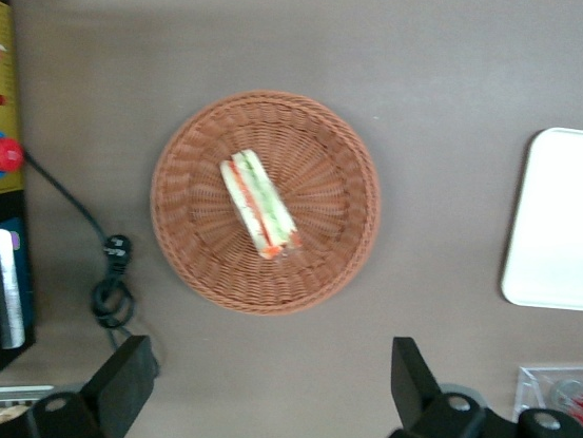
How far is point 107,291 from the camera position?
0.59 m

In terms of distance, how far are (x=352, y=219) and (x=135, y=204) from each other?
307 millimetres

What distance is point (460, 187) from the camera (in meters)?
0.58

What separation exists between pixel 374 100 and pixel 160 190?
313mm

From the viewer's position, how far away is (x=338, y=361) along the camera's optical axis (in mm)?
637

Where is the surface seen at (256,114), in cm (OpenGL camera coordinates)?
(-4.5, 13.7, -53.7)

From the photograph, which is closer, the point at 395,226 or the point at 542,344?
the point at 395,226

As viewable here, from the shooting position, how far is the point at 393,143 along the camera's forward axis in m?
0.57

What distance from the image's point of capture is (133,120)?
0.56 m

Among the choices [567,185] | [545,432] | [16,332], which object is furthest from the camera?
[567,185]

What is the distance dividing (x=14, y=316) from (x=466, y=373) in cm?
65.5

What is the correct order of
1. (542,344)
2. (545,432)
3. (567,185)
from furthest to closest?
(542,344) → (567,185) → (545,432)

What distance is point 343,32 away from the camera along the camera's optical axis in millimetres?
542

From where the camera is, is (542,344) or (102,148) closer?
(102,148)

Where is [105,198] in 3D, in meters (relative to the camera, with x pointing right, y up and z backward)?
(-0.261, 0.028, -0.583)

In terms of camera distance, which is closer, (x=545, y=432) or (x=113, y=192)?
(x=545, y=432)

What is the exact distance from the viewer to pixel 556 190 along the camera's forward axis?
1.921 feet

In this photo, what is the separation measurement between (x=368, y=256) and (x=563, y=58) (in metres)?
0.39

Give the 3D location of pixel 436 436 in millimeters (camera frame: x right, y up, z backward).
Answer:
(33, -49, -91)

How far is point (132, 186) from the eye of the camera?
0.58 meters

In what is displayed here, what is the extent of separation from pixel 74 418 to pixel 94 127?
0.54 m

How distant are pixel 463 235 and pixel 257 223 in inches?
12.45

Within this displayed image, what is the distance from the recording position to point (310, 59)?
1.801 ft
